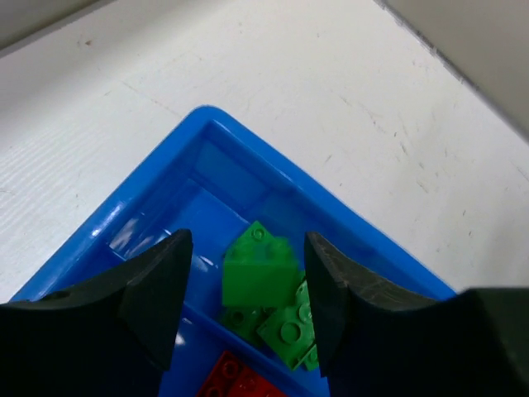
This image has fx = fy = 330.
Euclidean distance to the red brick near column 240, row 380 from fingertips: 10.1 centimeters
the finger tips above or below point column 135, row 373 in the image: above
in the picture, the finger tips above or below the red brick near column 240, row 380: above
